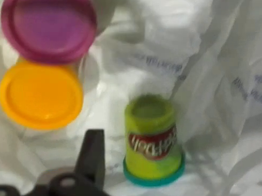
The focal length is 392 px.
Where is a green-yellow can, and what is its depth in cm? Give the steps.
Pixel: (153, 143)
Endpoints: (154, 94), (154, 186)
Apparent span = 186 − 94 = 92 px
Physical span ≈ 7.2 cm
Distance from the camera = focal length × physical span / apparent span = 392 × 7.2 / 92 = 30.7 cm
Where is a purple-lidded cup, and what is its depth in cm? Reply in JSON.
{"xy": [49, 18], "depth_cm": 21.1}
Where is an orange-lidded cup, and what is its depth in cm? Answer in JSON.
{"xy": [42, 95], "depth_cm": 24.0}
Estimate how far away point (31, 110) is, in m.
0.246
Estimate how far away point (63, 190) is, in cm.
11.1
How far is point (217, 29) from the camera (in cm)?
27.5
